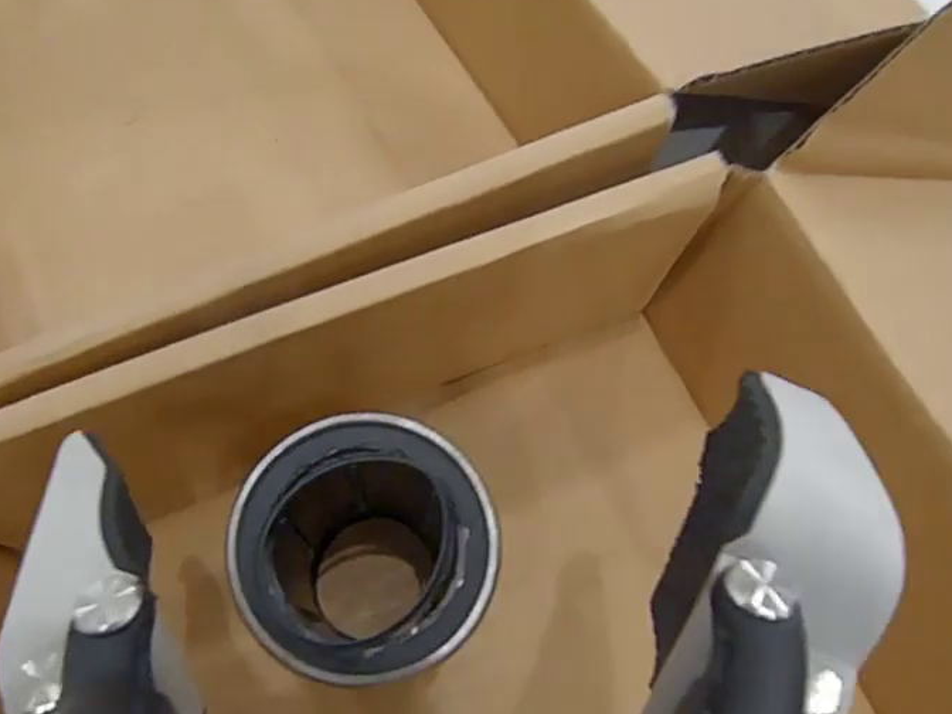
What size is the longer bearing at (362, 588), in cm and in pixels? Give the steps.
True span ≈ 5.0 cm
Opposite edges: (362, 414), (362, 684)
Span in pixels = 684 − 414 = 270 px
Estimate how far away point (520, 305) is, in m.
0.185
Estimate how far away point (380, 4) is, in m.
0.270
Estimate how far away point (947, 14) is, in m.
0.149
